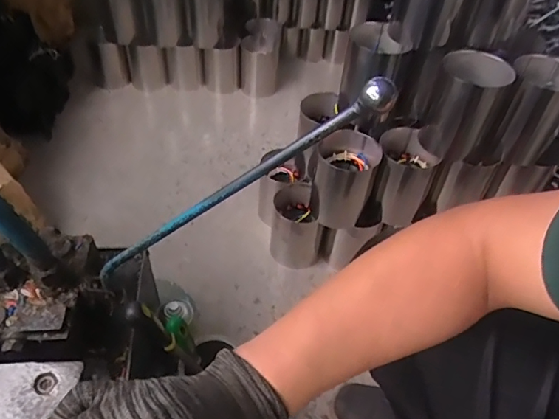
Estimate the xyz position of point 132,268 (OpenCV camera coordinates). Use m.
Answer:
(-0.229, 0.093, 0.727)

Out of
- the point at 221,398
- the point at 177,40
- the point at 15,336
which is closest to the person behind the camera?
the point at 221,398

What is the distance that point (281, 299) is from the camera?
3.320 ft

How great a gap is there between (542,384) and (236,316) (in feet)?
2.103

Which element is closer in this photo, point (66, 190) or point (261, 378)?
point (261, 378)

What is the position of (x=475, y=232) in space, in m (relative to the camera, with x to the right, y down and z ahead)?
(0.158, 0.019, 0.376)

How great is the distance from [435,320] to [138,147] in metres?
1.147

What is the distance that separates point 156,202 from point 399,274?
95.3cm

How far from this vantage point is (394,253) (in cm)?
39.1

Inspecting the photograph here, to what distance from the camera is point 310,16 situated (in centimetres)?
158.9

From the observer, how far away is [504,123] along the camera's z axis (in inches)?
33.42

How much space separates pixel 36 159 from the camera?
1.305 m

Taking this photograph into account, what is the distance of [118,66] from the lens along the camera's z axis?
1.493 m

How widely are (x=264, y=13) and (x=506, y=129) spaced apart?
0.996 meters

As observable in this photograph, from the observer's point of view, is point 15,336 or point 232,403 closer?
point 232,403

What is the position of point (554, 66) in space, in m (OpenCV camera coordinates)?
(0.505, -0.263, 0.856)

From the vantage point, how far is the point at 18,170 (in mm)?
1211

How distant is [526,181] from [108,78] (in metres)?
1.260

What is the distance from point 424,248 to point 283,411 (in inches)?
6.72

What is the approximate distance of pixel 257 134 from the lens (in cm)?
148.0

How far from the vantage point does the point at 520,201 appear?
385 millimetres

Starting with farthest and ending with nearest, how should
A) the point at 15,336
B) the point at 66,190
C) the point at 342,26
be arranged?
the point at 342,26 > the point at 66,190 > the point at 15,336
